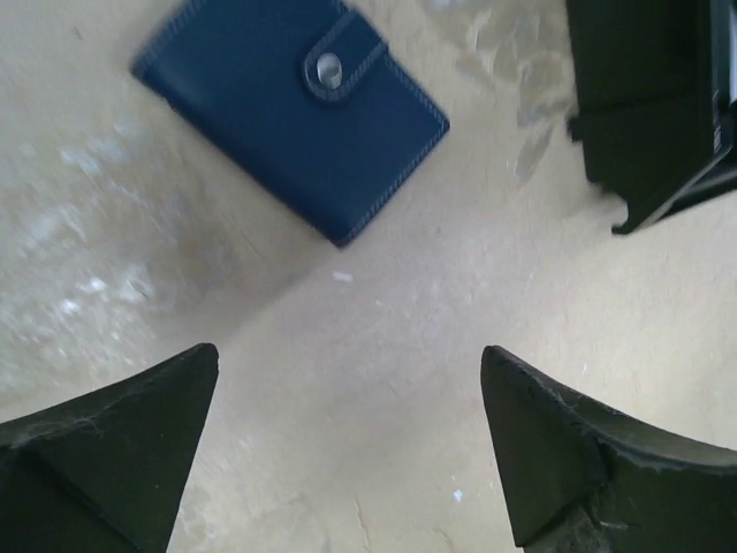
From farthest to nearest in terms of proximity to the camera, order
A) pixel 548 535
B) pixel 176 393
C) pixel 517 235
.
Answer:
1. pixel 517 235
2. pixel 176 393
3. pixel 548 535

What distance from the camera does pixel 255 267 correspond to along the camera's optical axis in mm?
200

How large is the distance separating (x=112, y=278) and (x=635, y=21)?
0.806ft

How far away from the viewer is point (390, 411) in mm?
237

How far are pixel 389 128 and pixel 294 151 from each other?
42 mm

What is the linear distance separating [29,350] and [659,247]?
0.335 m

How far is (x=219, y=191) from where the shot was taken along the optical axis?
18.9cm

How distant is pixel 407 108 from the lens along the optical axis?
18.9cm

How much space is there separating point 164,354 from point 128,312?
2.3 cm

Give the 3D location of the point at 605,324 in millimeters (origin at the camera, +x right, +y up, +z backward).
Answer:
(142, -27, -275)

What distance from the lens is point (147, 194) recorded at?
0.181m

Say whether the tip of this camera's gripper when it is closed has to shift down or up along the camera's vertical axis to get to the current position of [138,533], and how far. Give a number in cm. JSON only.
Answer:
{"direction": "down", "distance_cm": 3.2}

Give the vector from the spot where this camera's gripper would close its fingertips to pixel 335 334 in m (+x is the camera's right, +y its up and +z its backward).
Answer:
(-0.011, -0.002, -0.070)

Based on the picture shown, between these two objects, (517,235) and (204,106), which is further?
(517,235)

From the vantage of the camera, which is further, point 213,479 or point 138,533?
point 213,479

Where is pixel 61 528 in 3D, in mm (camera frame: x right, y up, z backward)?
(-52, -41, -74)

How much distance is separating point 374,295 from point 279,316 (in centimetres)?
4.7

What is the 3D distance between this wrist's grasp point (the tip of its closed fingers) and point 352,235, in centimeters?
6.7

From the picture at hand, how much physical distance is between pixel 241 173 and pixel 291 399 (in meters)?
0.108

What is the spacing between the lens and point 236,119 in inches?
6.65

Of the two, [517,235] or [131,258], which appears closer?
[131,258]

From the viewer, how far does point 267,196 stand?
0.196 meters

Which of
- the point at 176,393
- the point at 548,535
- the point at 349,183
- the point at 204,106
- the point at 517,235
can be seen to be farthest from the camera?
the point at 517,235

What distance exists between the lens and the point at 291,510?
0.751ft

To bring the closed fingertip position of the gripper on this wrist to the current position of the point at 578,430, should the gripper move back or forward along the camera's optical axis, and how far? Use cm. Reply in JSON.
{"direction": "back", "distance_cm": 6.6}

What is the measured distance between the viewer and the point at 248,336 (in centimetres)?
20.5

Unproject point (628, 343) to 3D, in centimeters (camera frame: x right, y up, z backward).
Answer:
(16.3, -4.1, -28.5)
